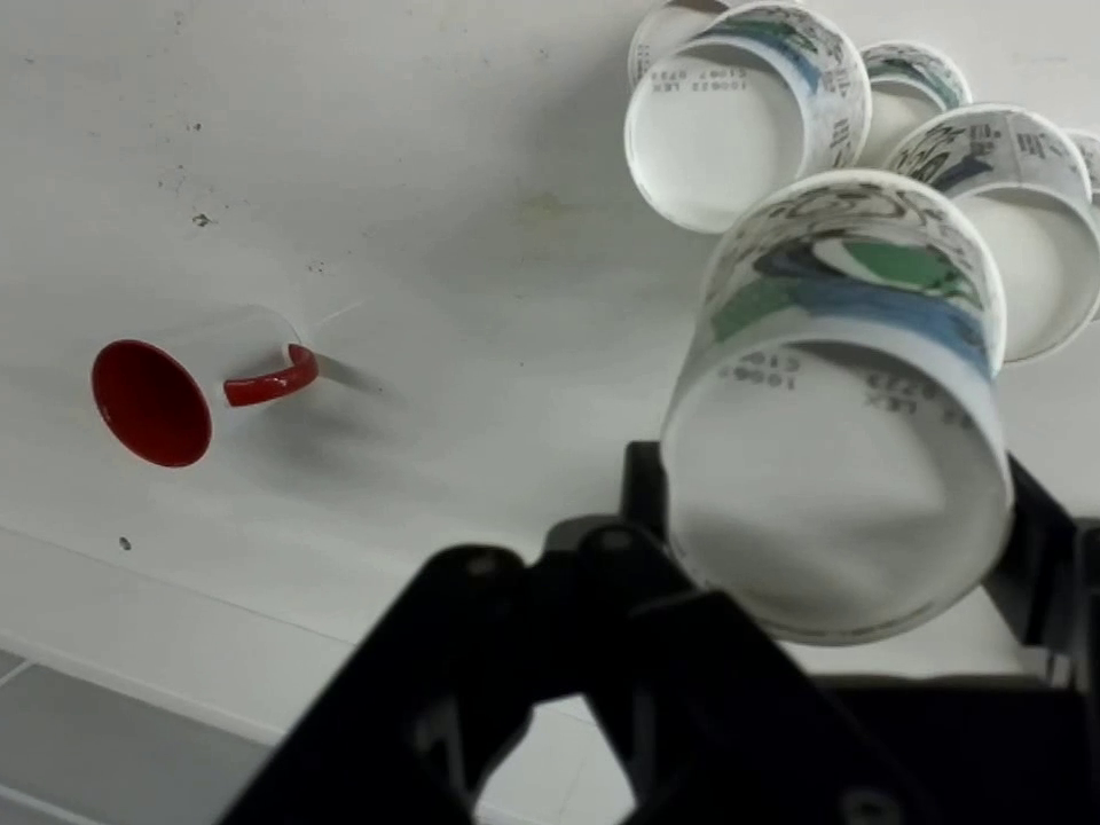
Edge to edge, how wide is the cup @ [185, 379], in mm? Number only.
71
